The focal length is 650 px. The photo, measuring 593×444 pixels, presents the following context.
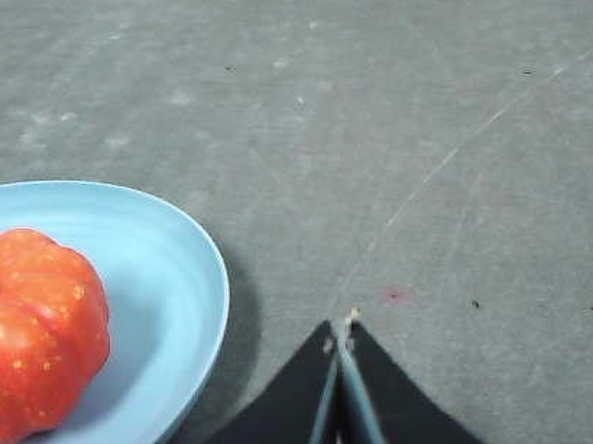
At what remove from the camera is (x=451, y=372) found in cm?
26.0

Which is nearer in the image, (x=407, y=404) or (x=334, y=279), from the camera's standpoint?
(x=407, y=404)

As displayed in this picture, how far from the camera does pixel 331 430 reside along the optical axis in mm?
110

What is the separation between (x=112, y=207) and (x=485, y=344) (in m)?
0.190

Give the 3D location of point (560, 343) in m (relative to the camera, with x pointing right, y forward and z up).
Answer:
(0.110, 0.268, -0.051)

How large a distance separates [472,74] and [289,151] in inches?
6.42

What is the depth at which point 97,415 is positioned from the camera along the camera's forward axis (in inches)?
10.02

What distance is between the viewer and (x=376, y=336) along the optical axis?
0.278 meters

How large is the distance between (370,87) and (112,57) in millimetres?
208

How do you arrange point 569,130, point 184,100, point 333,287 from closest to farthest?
point 333,287 → point 569,130 → point 184,100

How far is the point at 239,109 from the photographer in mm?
445

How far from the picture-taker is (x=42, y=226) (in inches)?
13.19

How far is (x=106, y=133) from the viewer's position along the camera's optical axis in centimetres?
42.6

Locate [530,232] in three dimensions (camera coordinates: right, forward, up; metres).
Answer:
(0.119, 0.325, -0.005)

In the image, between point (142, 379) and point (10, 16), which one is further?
point (10, 16)

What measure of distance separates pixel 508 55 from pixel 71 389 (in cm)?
39.9

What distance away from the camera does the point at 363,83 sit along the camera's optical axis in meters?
0.466
